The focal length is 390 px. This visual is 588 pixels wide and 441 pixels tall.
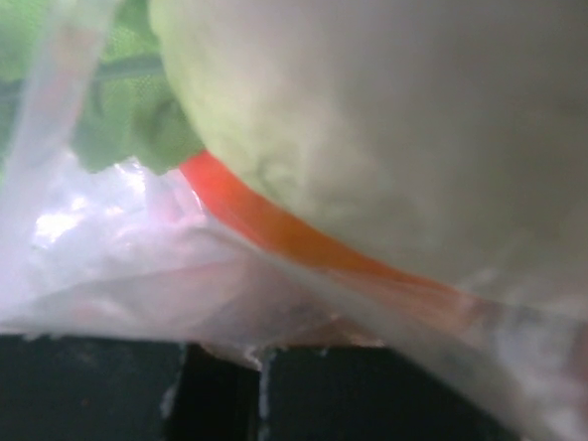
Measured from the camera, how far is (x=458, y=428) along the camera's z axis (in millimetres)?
29

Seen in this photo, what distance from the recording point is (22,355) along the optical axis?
3.3 centimetres

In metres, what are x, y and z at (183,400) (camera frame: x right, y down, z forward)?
(-0.011, 0.018, 0.038)

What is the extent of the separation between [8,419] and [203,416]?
21 millimetres

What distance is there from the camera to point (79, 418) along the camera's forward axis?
29 mm

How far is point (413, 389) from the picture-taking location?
0.102 feet

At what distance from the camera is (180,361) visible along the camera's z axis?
0.036 metres

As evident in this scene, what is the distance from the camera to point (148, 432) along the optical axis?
30 mm

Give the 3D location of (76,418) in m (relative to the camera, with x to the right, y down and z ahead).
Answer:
(-0.017, 0.015, 0.029)

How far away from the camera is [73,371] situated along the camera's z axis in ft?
0.104

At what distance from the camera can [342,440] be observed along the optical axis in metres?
0.029

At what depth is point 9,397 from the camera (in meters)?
0.030

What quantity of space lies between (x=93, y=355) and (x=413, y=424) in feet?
0.087

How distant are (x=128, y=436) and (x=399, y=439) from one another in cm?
2.0

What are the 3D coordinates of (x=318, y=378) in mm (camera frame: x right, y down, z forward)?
(2, 13, 31)
